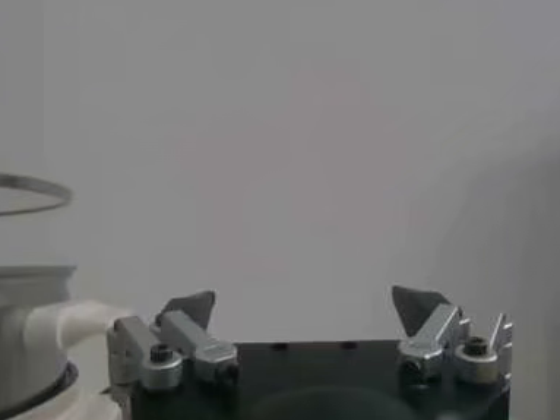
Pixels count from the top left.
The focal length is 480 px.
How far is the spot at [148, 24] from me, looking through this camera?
69 centimetres
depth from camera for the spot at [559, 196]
72 centimetres
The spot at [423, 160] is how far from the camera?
71 centimetres
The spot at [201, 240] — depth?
68 centimetres
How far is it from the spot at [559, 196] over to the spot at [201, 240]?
54 centimetres
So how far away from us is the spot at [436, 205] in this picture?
71 centimetres
